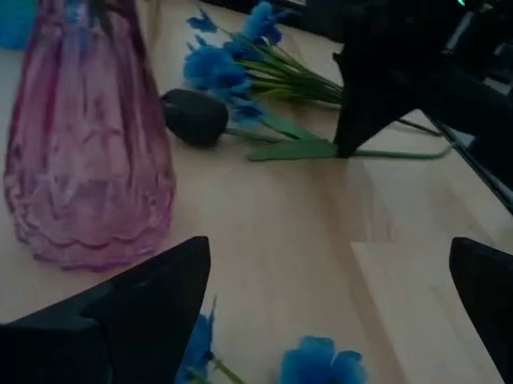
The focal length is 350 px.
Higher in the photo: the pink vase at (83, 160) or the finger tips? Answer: In the photo, the pink vase at (83, 160) appears higher than the finger tips.
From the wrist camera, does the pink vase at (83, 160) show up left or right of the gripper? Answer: Going by the photo, left.
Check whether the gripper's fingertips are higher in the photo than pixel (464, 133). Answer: No.
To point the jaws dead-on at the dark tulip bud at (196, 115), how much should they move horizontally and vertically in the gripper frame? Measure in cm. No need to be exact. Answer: You'd move 8 centimetres to the left and 3 centimetres up.
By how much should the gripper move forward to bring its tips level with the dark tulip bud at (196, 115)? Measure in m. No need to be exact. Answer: 0.14 metres or so.
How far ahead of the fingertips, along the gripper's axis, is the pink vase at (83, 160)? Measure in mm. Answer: 26 millimetres.
